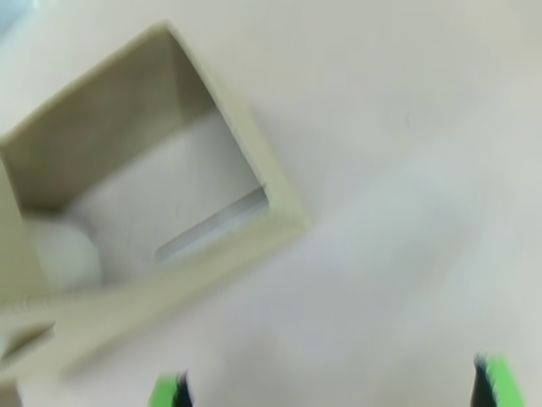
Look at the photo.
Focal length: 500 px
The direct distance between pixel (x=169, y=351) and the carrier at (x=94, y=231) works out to 8cm.
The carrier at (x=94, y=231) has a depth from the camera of 28cm.
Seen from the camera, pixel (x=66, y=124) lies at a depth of 20cm.
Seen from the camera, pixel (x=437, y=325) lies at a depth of 22cm.
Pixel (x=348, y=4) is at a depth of 26cm.
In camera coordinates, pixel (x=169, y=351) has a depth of 25cm.
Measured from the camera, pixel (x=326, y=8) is 26cm away.
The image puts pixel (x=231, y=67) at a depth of 27cm.
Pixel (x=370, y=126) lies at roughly 25cm from the camera.
